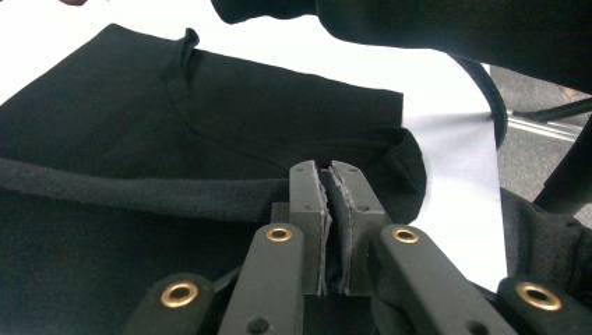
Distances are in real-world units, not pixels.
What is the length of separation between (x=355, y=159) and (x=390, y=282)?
0.521 ft

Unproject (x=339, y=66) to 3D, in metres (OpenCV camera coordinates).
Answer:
(0.046, -0.102, 0.307)

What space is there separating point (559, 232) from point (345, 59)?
0.880 ft

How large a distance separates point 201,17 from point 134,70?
11.9 cm

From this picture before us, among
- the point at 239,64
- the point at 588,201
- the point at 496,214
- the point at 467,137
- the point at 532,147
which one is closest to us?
the point at 496,214

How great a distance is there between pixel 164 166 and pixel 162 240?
0.061 metres

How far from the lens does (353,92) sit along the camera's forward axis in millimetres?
279

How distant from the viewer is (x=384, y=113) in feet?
0.865

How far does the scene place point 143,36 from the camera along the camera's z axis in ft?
1.009

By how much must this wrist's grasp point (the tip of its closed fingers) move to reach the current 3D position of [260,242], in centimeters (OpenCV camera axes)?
(-1.9, 1.1, -4.1)

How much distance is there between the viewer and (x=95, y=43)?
295 mm

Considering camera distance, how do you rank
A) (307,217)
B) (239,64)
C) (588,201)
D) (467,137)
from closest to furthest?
1. (307,217)
2. (467,137)
3. (239,64)
4. (588,201)

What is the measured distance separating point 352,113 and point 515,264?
0.192m

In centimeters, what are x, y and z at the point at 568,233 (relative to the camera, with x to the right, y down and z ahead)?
(26.4, 6.5, 28.9)

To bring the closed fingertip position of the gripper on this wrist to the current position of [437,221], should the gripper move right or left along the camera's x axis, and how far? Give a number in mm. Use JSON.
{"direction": "right", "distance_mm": 86}

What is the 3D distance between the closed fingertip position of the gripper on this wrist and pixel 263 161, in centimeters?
11.6

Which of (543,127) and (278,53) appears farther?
(543,127)

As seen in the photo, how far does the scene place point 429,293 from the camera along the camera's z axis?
5.4 cm

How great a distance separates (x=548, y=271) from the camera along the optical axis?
9.88 inches

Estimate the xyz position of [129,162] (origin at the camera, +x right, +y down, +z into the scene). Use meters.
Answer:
(-0.121, -0.003, 0.220)

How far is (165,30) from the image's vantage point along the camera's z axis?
334 mm

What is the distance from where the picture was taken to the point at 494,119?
26.9 cm

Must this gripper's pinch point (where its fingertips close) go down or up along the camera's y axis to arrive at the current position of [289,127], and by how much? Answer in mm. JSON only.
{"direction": "up", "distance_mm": 38}

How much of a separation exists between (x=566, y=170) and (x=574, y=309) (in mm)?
444

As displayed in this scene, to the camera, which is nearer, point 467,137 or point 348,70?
point 467,137

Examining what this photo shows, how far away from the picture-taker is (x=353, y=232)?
84 mm
